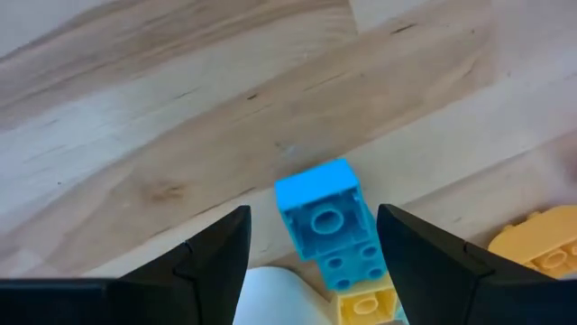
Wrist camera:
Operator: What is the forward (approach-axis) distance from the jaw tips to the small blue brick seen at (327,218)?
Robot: 9 mm
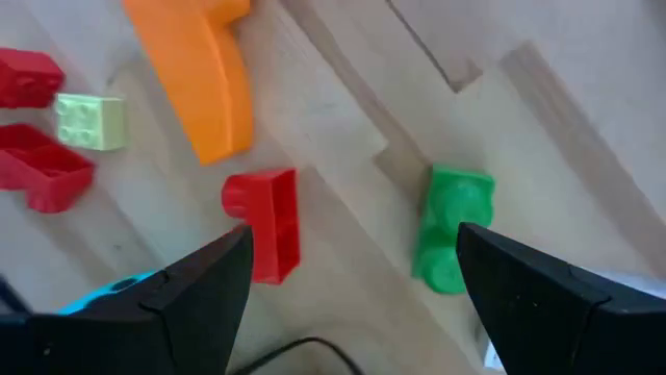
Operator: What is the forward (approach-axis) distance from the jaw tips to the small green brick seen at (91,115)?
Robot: 111 mm
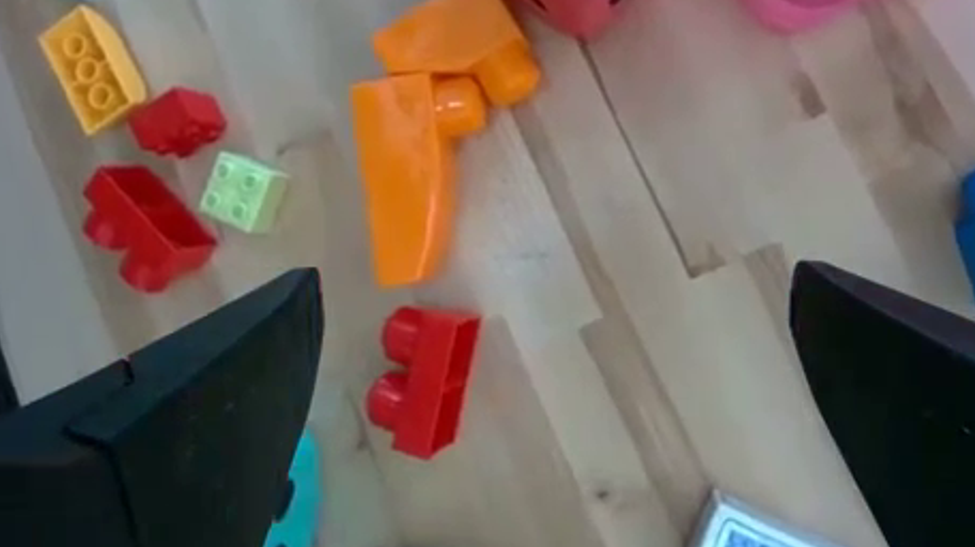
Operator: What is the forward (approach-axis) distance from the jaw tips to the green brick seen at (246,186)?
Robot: 225 mm
